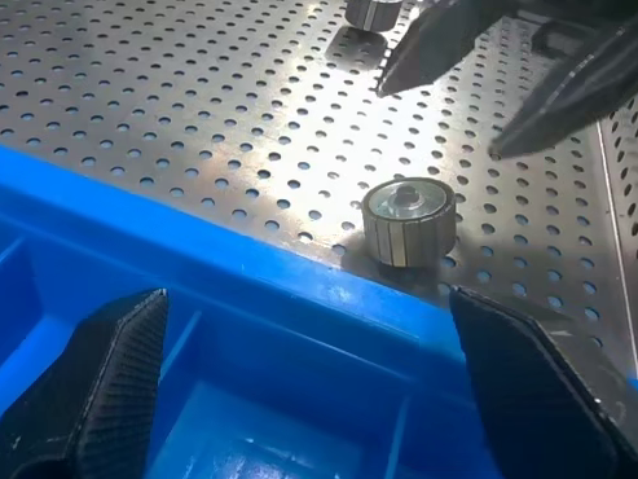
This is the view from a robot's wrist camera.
1. Is the metal roller seen at x=407, y=211 more than 2 centimetres in width?
yes
2. what depth is the metal roller seen at x=407, y=211 at
Reply in plain English.
Measured from the camera, the metal roller seen at x=407, y=211 is 20 centimetres away.
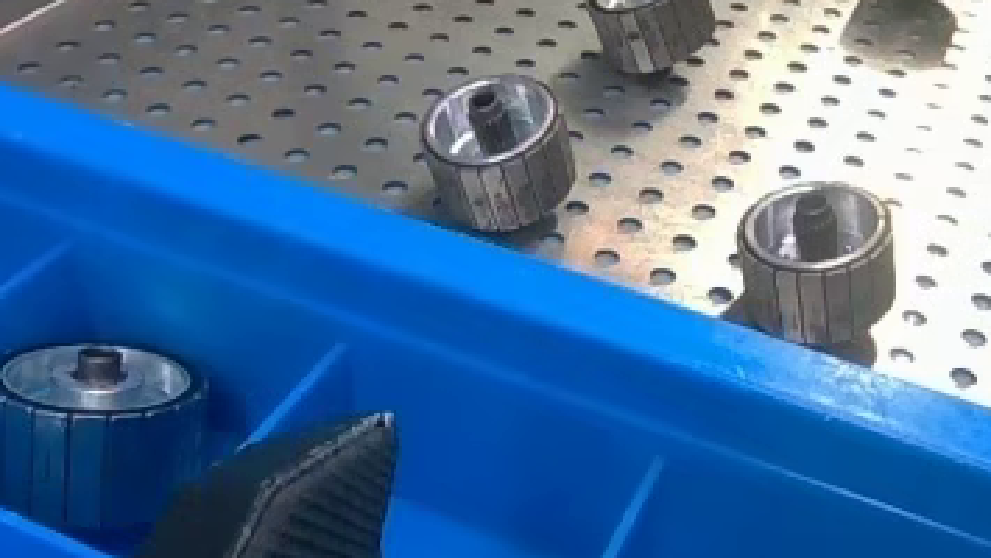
3. what depth is the metal roller seen at x=495, y=135 at
Reply in plain English.
Measured from the camera, the metal roller seen at x=495, y=135 is 29 centimetres away.
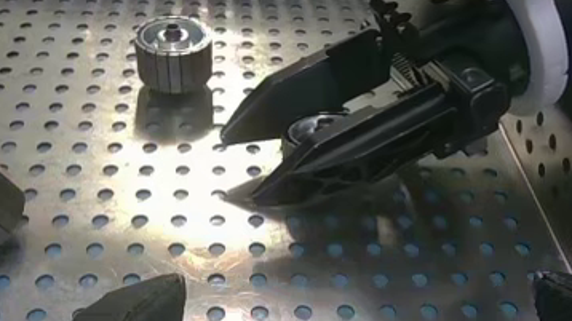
4. what depth is the metal roller seen at x=171, y=43 at
Reply in plain English.
Measured from the camera, the metal roller seen at x=171, y=43 is 28 centimetres away.
